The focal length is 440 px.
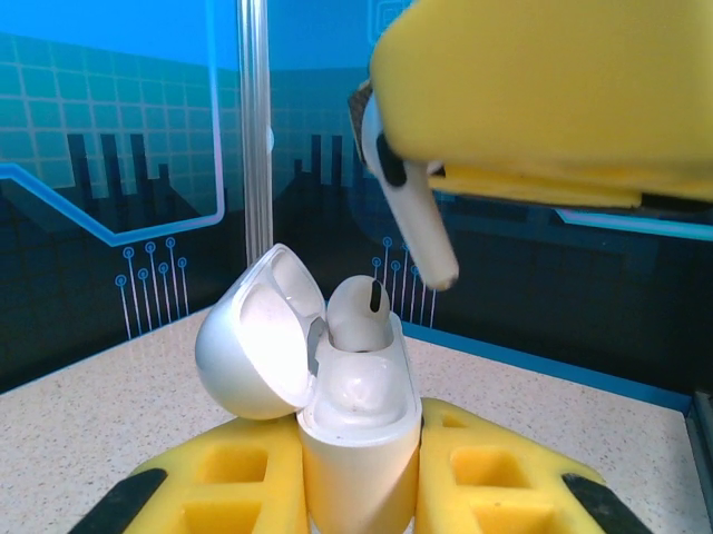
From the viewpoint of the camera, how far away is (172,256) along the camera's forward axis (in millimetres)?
715

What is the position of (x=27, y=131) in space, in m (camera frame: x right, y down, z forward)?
(-0.391, -0.160, 0.510)

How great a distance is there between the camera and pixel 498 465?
2.67 inches

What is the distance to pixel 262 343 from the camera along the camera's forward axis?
6.8 cm

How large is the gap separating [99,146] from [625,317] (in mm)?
750

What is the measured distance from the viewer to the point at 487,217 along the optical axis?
2.111 ft

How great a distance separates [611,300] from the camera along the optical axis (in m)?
0.586

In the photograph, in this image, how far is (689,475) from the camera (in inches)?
16.46

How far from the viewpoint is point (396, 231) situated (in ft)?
2.382

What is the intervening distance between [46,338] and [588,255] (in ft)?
2.415

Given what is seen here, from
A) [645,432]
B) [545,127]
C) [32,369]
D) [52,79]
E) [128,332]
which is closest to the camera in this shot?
[545,127]

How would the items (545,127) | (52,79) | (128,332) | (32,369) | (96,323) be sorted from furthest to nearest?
(128,332) > (96,323) > (32,369) > (52,79) > (545,127)

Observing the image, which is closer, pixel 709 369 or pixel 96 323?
pixel 709 369

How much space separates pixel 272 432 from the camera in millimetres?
71

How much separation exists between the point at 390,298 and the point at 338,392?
2.277ft

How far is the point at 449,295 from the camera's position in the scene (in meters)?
0.705

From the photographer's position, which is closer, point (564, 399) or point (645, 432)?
point (645, 432)

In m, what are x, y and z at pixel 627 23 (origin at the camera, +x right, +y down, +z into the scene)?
(0.025, -0.022, 0.039)

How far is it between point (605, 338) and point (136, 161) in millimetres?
718

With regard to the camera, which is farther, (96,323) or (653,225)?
(96,323)

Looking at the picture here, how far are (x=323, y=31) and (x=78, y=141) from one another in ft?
1.325

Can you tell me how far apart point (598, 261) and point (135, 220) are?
66.6 cm

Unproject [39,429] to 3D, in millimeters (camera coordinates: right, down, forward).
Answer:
(-334, 173, 452)
